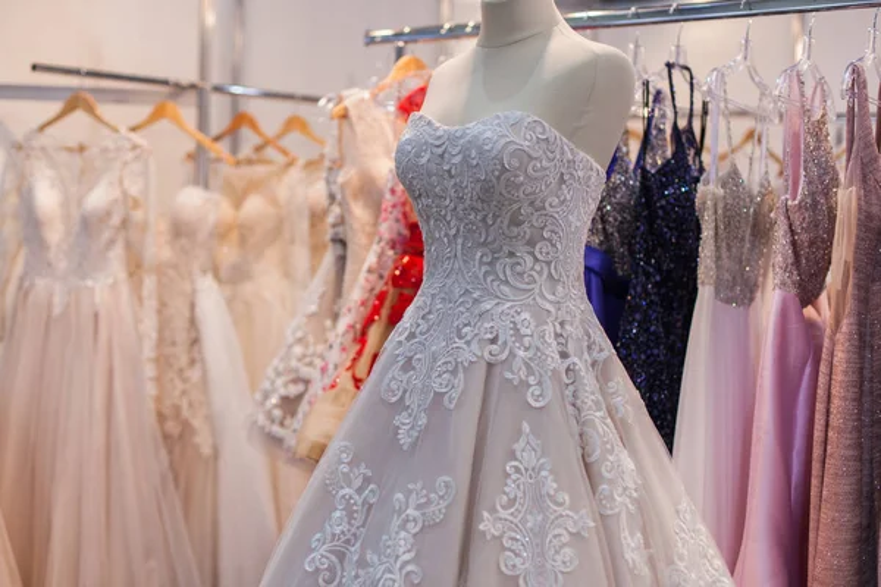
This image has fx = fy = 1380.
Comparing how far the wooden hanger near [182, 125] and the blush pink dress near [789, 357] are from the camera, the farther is the wooden hanger.
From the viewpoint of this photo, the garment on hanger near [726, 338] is 300.1 centimeters away.
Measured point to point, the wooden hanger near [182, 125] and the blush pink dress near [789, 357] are 234.0 centimeters apart.
